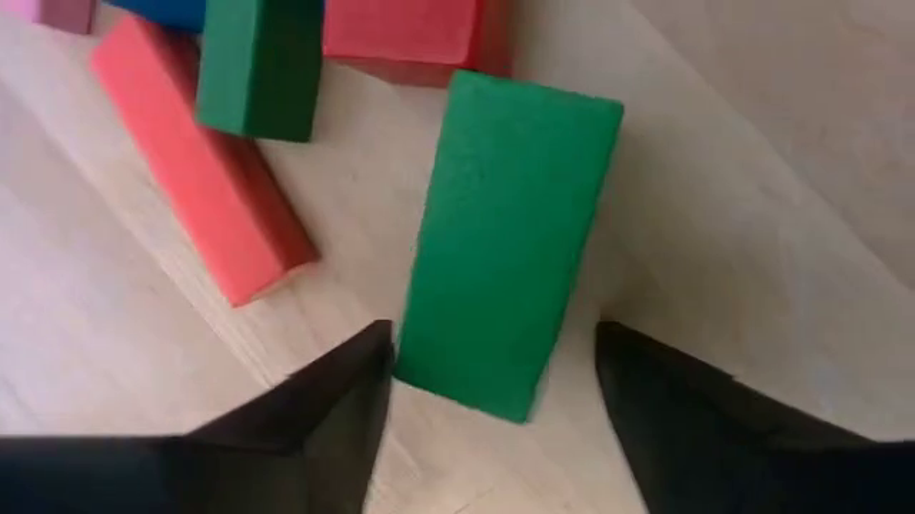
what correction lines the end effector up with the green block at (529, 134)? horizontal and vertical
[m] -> Move 0.001 m to the right and 0.049 m up.
